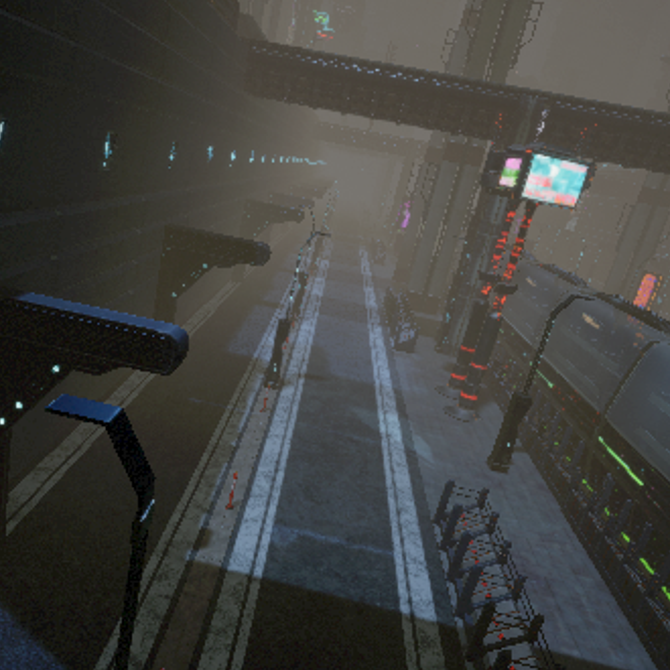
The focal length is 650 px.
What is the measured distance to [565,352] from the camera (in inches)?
1157

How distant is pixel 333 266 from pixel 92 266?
130 feet

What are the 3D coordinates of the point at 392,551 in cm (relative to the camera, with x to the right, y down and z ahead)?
(125, 496, 1475)

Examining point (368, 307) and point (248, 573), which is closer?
point (248, 573)

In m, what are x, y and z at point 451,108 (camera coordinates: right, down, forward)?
(4.81, -9.75, 30.62)

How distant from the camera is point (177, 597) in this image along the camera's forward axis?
1130cm

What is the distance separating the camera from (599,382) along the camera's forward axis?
89.1ft

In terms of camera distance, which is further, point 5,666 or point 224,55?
point 224,55

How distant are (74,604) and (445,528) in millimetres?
8493

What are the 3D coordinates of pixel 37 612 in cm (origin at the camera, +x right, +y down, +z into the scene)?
(-501, 467, 996)

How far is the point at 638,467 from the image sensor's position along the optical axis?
61.9 ft

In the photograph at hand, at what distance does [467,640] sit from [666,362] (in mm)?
12137

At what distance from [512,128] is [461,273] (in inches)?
261

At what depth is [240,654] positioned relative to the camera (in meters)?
10.4

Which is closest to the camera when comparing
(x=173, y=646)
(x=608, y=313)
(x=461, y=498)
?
(x=173, y=646)

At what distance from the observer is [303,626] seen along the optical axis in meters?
11.5

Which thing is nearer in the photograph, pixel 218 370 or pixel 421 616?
pixel 421 616

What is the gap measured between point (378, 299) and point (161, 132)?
26373 mm

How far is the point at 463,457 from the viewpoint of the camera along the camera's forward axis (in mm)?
21207

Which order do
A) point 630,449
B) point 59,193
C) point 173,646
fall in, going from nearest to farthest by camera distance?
point 173,646, point 59,193, point 630,449

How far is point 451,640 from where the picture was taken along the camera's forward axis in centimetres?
1224

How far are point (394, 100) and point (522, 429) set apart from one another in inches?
616

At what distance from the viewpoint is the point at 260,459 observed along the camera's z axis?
57.8 feet
